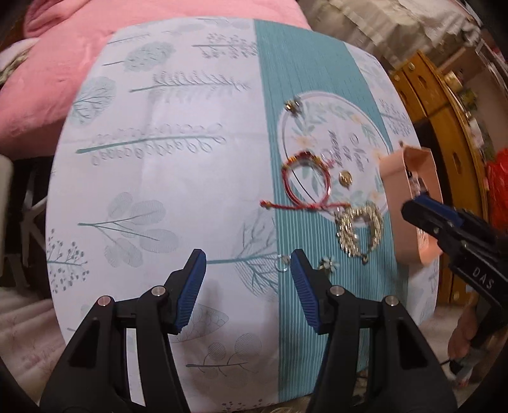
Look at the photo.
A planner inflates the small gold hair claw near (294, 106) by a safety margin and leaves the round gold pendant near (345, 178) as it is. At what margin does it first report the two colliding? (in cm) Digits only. 9.1
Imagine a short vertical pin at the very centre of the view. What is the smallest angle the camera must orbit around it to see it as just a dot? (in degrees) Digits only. 16
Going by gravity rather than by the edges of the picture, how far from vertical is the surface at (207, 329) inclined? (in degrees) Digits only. 90
